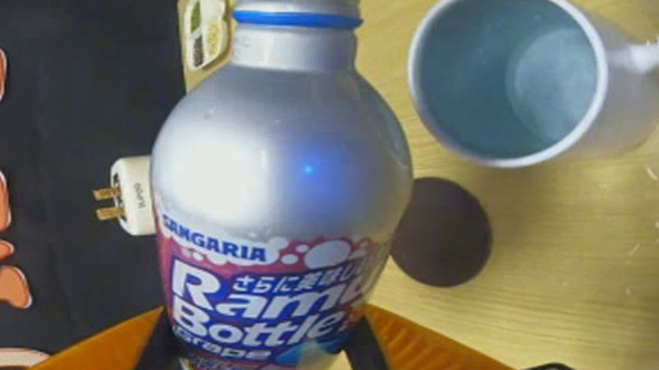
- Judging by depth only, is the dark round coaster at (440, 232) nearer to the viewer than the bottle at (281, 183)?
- no
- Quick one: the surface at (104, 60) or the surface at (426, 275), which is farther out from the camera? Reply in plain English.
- The surface at (104, 60), by depth.
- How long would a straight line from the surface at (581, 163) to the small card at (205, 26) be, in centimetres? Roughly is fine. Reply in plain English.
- They're about 41 centimeters apart.
